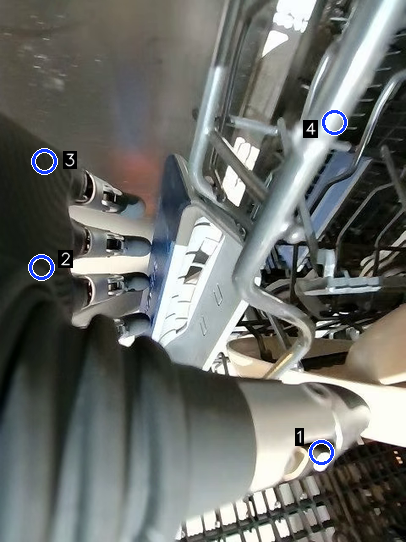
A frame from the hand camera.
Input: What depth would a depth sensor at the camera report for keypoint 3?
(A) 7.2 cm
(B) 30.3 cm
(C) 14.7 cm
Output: A
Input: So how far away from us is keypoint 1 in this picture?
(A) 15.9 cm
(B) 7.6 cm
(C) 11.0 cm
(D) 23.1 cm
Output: B
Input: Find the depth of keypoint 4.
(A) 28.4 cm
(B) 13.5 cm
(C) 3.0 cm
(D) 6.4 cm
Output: D
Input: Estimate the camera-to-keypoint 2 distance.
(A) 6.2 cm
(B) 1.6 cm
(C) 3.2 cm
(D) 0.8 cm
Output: A
